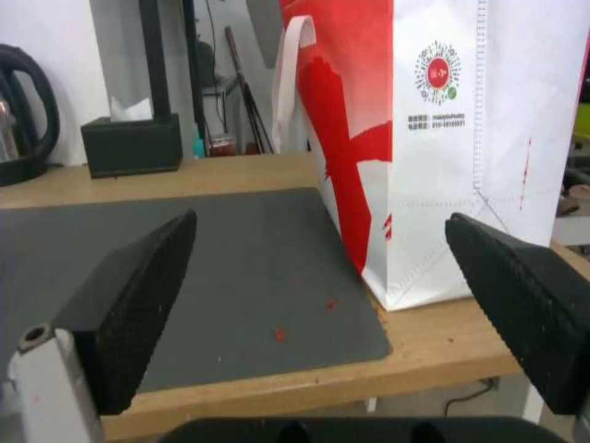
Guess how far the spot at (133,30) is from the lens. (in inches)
Approximately 33.5 inches.

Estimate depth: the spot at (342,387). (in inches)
It's roughly 9.9 inches from the lens.

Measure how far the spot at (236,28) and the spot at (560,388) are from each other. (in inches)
The distance is about 112.1 inches.

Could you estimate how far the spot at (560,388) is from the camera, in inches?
It's roughly 2.8 inches from the lens.

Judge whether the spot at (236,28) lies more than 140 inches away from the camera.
No.

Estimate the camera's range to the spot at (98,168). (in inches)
27.6 inches or so.

